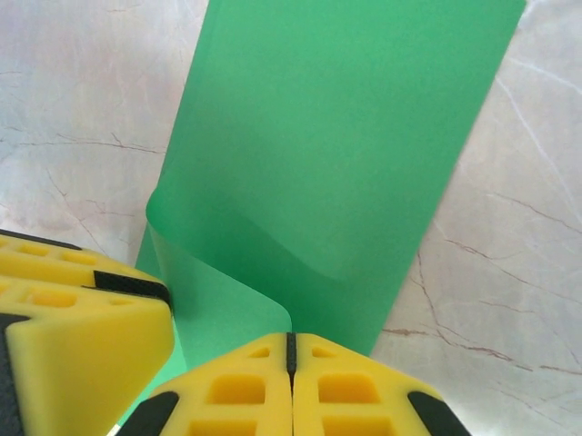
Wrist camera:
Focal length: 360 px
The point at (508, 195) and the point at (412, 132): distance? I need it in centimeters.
Somewhere around 3.1 cm.

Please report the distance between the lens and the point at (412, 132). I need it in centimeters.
Its depth is about 10.4 cm.

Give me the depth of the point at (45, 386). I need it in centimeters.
Depth: 6.4 cm.

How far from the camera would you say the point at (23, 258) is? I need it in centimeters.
Depth: 9.5 cm.

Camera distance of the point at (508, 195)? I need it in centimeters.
Around 9.6 cm.

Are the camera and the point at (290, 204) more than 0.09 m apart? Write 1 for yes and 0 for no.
1

